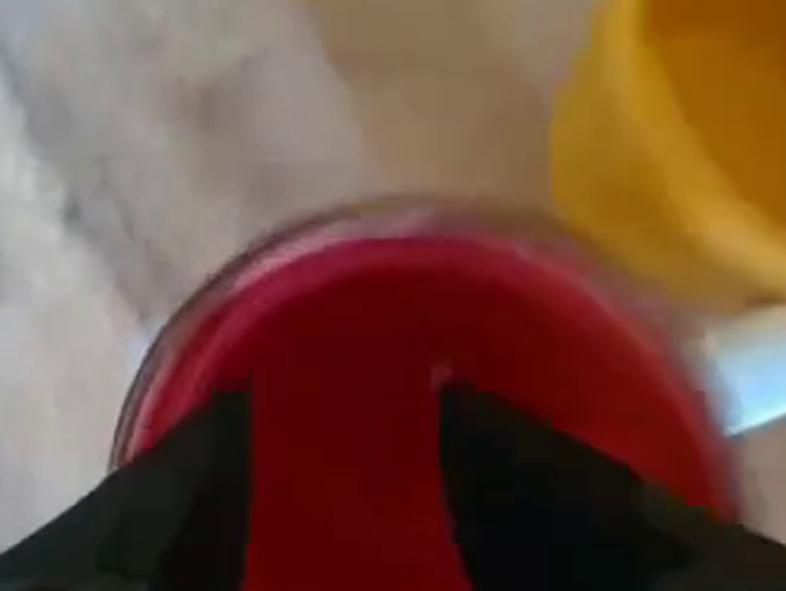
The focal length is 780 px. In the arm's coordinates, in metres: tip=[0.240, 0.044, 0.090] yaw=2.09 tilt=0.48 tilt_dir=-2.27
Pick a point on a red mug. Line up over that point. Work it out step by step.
Red mug: at (418, 430)
Spot straight below the gripper: (391, 390)
Gap right in the image ≈ 0.008 m
Gap up in the image ≈ -0.002 m
Image right, in the arm's axes = (cos(yaw), sin(yaw)) = (cos(2.09), sin(2.09)) = (-0.496, 0.868)
Image up, in the arm's axes = (-sin(yaw), cos(yaw)) = (-0.868, -0.496)
Move = gap right × image right + gap up × image up = 0.008 × (-0.496, 0.868) + (-0.002) × (-0.868, -0.496) = (-0.002, 0.008) m
New position = tip + move = (0.240, 0.044) + (-0.002, 0.008) = (0.238, 0.052) m
Length of the move = √((-0.002)² + 0.008²) = 0.008 m
Already lined up (within 0.02 m)? 0.008 < 0.02, so yes
